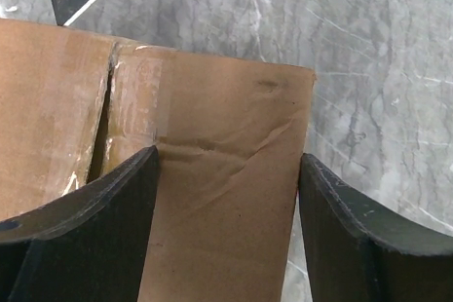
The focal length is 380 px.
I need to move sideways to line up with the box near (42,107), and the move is seven centimetres to the left.
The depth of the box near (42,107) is fifteen centimetres.
